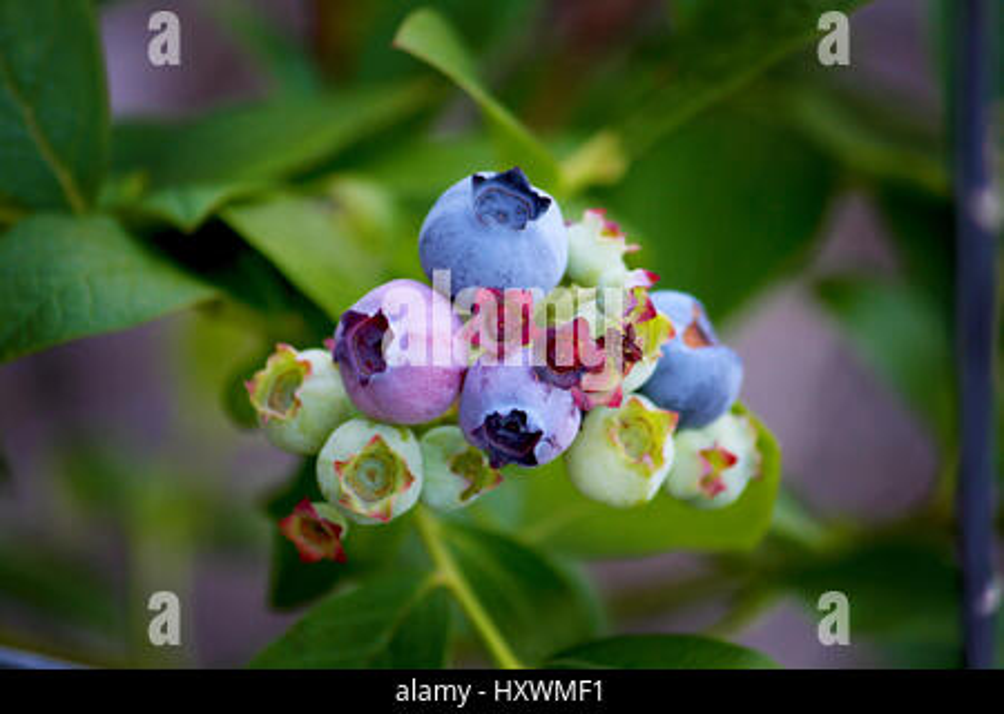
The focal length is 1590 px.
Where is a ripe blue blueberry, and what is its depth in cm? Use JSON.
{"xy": [496, 235], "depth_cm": 14.6}
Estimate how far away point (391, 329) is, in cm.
14.1
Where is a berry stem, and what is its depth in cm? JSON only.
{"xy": [465, 592], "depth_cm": 19.4}
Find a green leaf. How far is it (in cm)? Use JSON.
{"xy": [262, 137], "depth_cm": 22.5}
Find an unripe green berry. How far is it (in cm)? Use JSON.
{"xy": [623, 454], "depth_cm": 15.1}
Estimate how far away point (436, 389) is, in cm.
14.5
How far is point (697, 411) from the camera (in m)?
0.159
